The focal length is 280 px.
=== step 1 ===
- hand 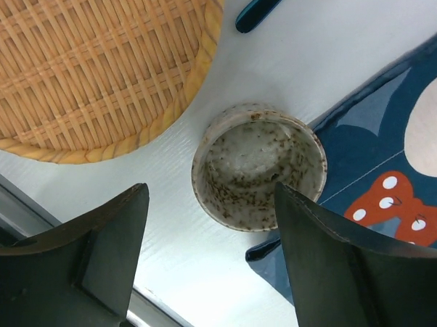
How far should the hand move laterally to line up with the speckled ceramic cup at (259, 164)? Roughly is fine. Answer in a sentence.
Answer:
Laterally, the speckled ceramic cup at (259, 164) lies away from the gripper tips by 3 centimeters right.
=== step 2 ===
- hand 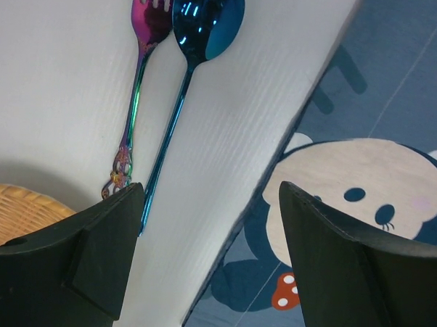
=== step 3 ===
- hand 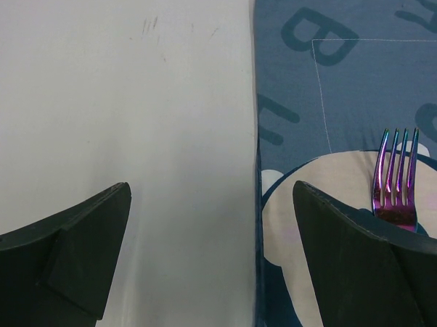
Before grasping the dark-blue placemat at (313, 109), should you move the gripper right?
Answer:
yes
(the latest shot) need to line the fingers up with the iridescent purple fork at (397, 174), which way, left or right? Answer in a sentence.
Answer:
The iridescent purple fork at (397, 174) is positioned to the gripper's right.
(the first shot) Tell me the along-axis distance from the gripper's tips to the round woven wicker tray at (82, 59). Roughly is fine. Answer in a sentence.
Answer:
In the gripper's forward direction, the gap from the tips to the round woven wicker tray at (82, 59) measures 6 centimeters.
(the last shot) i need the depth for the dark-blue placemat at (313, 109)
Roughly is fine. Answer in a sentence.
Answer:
Relative to the camera, the dark-blue placemat at (313, 109) sits at a depth of 21 centimeters.
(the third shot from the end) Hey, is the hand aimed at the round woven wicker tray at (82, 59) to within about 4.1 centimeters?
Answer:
no
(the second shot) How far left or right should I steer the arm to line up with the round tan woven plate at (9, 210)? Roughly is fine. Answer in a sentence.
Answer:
To line the gripper up with the round tan woven plate at (9, 210), it needs to move 16 centimeters left.
